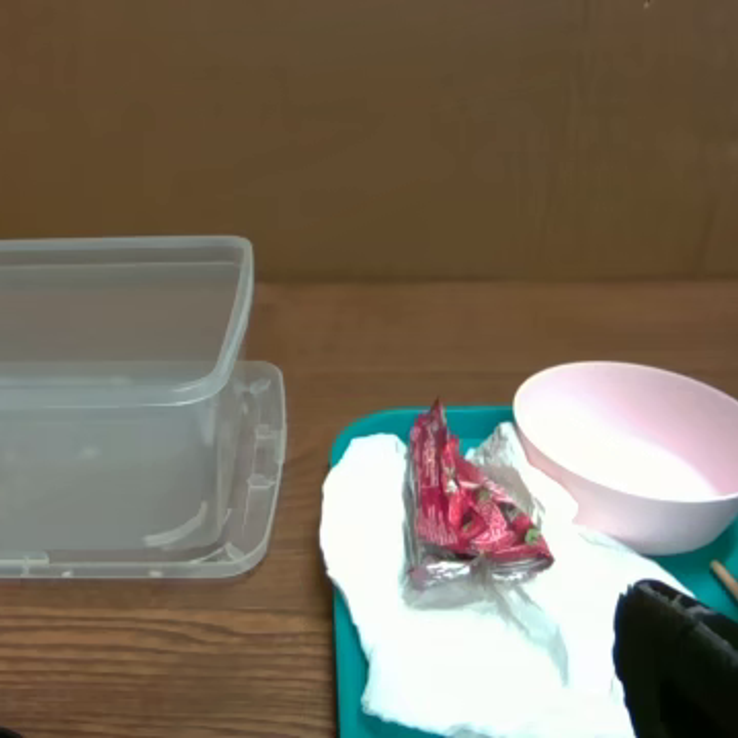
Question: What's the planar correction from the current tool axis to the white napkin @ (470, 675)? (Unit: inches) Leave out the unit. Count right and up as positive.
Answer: 2.5, -5.6

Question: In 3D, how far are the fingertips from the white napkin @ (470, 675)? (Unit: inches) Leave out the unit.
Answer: 7.3

